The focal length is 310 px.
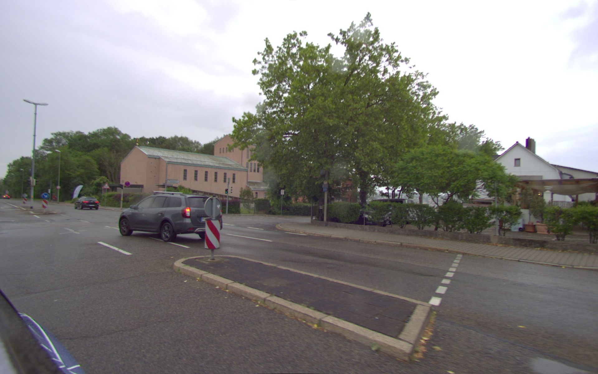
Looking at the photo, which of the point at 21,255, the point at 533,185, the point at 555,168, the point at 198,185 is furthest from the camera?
the point at 198,185

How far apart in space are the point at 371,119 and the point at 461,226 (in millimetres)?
6553

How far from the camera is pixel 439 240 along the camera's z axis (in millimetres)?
11775

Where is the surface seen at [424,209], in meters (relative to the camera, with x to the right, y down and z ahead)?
(5.46, 0.98, 13.06)

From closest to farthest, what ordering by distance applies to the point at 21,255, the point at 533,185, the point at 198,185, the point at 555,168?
the point at 21,255 → the point at 533,185 → the point at 555,168 → the point at 198,185

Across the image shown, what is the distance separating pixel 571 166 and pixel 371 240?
3827 cm

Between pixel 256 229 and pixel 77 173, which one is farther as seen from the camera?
pixel 77 173

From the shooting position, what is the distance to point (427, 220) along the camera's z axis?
43.9ft

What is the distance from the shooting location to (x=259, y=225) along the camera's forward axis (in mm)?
19083

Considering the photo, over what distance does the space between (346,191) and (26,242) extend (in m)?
19.4

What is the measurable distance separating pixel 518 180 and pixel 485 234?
8.98ft

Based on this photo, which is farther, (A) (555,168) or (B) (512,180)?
(A) (555,168)

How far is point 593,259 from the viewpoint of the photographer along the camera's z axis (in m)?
8.47

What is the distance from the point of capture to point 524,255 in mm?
9239

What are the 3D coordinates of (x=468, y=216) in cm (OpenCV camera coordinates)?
(667, 115, 1192)

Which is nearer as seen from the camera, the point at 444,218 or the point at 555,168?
the point at 444,218

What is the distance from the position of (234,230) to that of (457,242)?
9890 millimetres

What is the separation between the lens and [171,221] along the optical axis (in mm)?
9732

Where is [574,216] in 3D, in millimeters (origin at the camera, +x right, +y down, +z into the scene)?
(8871, 925, 9848)

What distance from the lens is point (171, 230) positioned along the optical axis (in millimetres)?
9709

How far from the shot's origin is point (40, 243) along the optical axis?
9.47m

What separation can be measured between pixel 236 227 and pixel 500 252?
11977 mm

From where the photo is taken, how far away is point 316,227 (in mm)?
17318
